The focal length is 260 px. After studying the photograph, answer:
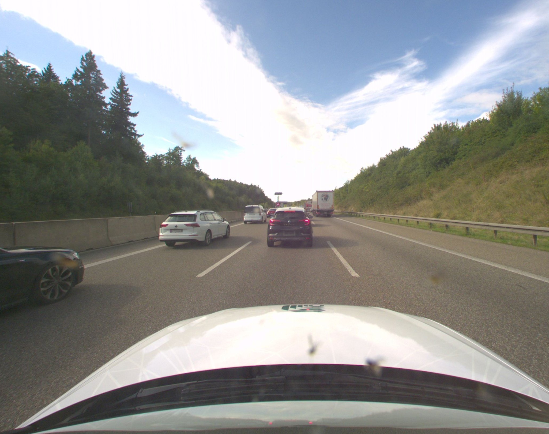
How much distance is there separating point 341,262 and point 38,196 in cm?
3756

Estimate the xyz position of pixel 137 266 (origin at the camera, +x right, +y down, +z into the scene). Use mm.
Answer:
(-3644, 1300, 7506)

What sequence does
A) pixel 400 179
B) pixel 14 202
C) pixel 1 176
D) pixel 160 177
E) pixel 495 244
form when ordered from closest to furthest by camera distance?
pixel 495 244, pixel 14 202, pixel 1 176, pixel 400 179, pixel 160 177

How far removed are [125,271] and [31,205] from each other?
31862 mm

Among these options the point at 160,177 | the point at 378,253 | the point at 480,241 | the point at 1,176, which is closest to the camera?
the point at 378,253

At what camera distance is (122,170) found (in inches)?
2207

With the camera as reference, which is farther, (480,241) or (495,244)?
(480,241)

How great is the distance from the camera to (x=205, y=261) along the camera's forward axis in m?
7.88

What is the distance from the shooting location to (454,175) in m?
28.9

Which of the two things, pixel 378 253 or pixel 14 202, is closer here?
pixel 378 253

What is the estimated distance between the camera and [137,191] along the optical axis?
168 ft

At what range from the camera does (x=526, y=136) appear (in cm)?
2277

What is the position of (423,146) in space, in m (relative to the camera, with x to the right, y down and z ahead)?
(29.61, -13.65, 48.19)

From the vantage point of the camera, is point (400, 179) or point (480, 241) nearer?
point (480, 241)

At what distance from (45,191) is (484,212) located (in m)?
44.1

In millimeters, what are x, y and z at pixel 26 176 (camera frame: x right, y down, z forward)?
(-26731, -4480, 30958)

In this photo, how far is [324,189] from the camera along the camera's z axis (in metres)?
37.8

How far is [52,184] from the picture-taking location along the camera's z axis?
33.7 m

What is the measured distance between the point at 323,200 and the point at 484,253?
30652mm

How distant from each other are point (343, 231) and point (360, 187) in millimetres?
63119

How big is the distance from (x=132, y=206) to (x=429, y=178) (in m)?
48.2

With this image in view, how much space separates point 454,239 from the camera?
11008mm

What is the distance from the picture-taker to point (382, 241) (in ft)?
36.3
